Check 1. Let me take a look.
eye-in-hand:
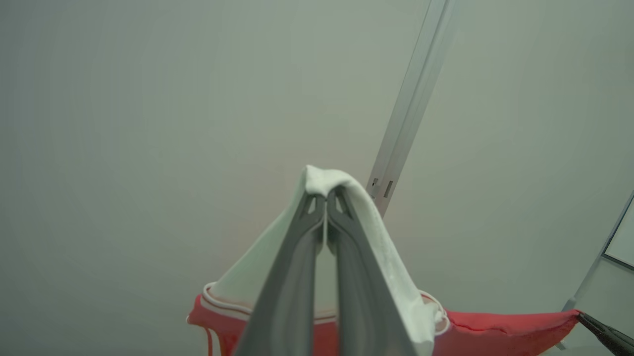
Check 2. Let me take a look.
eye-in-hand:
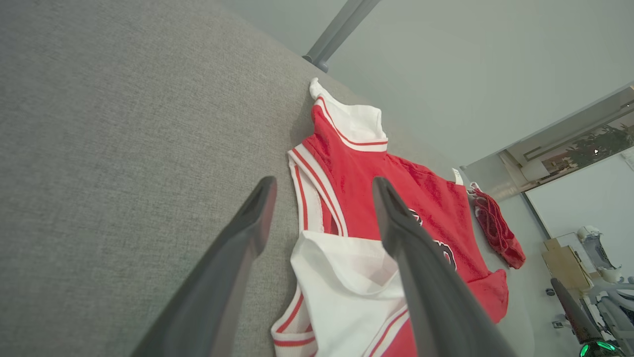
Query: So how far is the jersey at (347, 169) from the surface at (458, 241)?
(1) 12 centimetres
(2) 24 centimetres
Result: (2) 24 centimetres
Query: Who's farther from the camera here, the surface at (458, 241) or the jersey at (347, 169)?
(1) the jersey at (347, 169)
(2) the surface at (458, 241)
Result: (2) the surface at (458, 241)
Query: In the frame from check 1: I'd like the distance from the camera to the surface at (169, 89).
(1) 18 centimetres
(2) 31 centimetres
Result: (2) 31 centimetres
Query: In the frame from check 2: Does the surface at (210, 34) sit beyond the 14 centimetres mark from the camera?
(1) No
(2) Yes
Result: (2) Yes
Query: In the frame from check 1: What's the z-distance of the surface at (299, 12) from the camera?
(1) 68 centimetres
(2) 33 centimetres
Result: (2) 33 centimetres
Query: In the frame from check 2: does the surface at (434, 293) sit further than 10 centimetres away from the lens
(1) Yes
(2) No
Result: (2) No
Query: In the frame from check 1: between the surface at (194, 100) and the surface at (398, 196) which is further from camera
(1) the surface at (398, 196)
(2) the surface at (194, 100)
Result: (1) the surface at (398, 196)
